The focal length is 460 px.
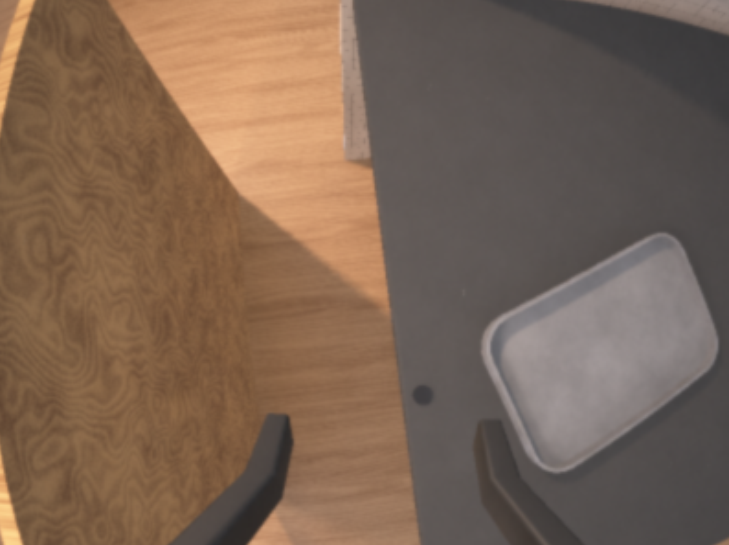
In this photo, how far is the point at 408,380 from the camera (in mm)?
407

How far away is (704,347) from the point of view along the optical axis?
1.365 feet

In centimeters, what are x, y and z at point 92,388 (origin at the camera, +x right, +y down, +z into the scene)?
(-25.5, 10.1, 36.5)

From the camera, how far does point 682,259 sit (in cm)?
42.3

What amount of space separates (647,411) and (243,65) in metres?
1.274

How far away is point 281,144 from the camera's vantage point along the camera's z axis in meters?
1.163

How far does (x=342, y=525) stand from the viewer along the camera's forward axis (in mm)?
1007

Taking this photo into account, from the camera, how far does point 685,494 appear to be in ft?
1.280

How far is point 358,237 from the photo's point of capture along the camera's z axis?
1.125 m

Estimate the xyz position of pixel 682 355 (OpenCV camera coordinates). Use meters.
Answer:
(0.351, 0.086, 0.414)

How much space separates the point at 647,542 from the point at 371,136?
54.1cm

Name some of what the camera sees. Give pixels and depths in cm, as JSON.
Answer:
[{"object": "tray", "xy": [601, 351], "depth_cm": 41.3}, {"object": "coin", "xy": [423, 395], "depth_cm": 40.3}]

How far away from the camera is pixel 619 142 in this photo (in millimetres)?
456
